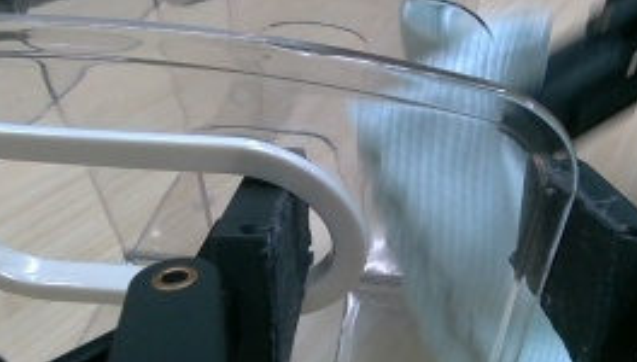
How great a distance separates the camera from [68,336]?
0.701 ft

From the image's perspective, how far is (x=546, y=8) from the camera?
1.414 ft

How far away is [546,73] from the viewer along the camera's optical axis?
0.152m

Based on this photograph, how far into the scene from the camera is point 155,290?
0.068 meters

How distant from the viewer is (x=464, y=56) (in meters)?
0.154

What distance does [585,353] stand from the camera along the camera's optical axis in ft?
0.251

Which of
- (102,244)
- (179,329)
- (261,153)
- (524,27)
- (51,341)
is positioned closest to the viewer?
(179,329)

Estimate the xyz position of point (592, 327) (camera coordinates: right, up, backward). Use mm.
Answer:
(39, -21, -73)

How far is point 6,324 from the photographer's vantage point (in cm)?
22.0

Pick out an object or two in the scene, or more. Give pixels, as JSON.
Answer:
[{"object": "cloth", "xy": [450, 225]}]

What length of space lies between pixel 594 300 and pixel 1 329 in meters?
0.221

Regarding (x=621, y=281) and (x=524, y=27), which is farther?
(x=524, y=27)

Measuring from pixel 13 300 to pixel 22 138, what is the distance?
0.167 meters

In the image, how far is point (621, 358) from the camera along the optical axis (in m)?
0.073

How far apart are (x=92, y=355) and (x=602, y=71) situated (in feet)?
0.464

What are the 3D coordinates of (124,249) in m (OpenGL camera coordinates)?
(-0.082, -0.029, -0.235)

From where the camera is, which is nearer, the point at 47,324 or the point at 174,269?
the point at 174,269
